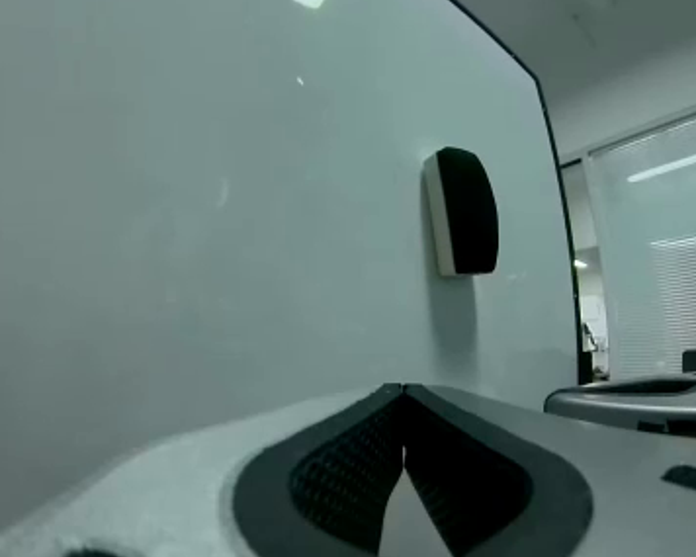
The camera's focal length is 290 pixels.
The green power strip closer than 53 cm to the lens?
No green power strip in view, so I can't say.
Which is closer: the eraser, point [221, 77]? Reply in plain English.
The eraser and point [221, 77] differ in depth, and the closer of them is point [221, 77].
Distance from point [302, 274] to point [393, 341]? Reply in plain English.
The 3D distance between point [393, 341] and point [302, 274] comes to 8.2 cm.
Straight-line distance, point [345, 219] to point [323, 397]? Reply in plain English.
A straight line from point [345, 219] to point [323, 397] would be 11.7 cm long.
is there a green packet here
No.
